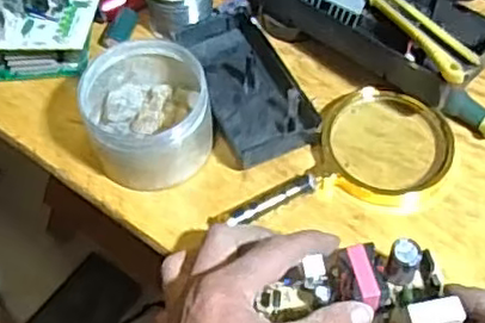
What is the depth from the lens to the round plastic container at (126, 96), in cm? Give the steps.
Opposite edges: (145, 39), (145, 191)
Real size across the line of sight ≈ 10.3 cm
Size in the image = 191 − 39 = 152 px
Focal length ≈ 730 px
Distance from the camera = focal length × real size ÷ size in the image = 730 × 10.3 ÷ 152 = 49.5 cm
